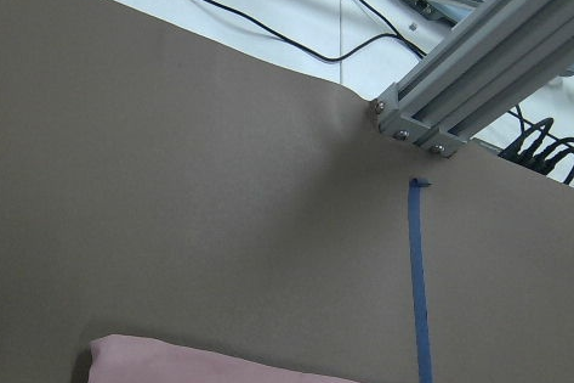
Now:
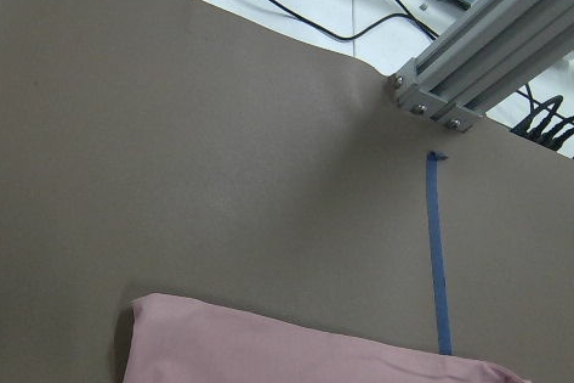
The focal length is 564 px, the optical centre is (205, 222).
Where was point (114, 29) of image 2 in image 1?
[83, 56]
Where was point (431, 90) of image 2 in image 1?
[413, 116]
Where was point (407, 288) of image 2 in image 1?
[385, 323]
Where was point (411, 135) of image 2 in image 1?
[393, 162]
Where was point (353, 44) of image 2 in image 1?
[340, 65]
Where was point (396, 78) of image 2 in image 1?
[377, 103]
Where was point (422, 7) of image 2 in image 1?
[412, 27]
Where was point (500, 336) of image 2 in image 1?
[484, 372]
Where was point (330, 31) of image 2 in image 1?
[316, 52]
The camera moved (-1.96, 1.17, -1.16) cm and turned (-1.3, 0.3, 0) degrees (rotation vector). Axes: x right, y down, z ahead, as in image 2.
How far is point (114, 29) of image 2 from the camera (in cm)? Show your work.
Match in image 1: (83, 56)
Lens distortion: small
Corrected for the turn = (83, 56) rotated by (1.3, -0.3, 0) degrees = (79, 42)
Shift in x = 79 − 114 = -35 px
Pixels from centre = 79 − 205 = -126 px
Depth = (focal length × move right − pixels from centre × move ahead) ÷ shift = (564 × (-1.96) − (-126) × (-1.16)) ÷ (-35) = (-1105.44 − 146.16) ÷ (-35) = -1251.6 ÷ (-35) = 35.8 cm
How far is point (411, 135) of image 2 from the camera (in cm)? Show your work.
Match in image 1: (393, 162)
Lens distortion: small
Corrected for the turn = (393, 162) rotated by (1.3, -0.3, 0) degrees = (390, 149)
Shift in x = 390 − 411 = -21 px
Pixels from centre = 390 − 205 = 185 px
Depth = (focal length × move right − pixels from centre × move ahead) ÷ shift = (564 × (-1.96) − 185 × (-1.16)) ÷ (-21) = (-1105.44 − (-214.6)) ÷ (-21) = -890.84 ÷ (-21) = 42.4 cm
